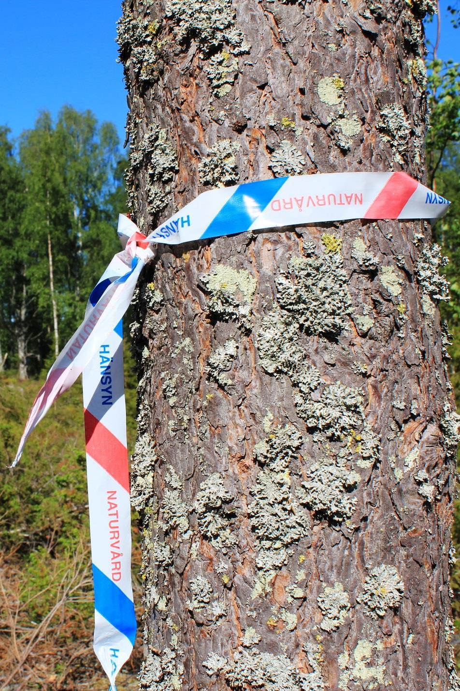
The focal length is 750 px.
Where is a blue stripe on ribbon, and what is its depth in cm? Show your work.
Pixel: (243, 207)
Opposite edges: (200, 238), (286, 176)
Span in pixels = √((286 - 200)² + (238 - 176)²) = 106 px
True span ≈ 6.6 cm
Depth = focal length × true span / span in pixels = 750 × 6.6 / 106 = 46.7 cm
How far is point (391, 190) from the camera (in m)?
0.476
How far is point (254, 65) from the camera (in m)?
0.463
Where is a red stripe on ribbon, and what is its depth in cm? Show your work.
Pixel: (106, 450)
Opposite edges: (84, 410), (129, 490)
Span in pixels = √((129 - 84)² + (490 - 410)²) = 92 px
True span ≈ 6.8 cm
Depth = focal length × true span / span in pixels = 750 × 6.8 / 92 = 55.4 cm
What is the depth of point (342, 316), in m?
0.459
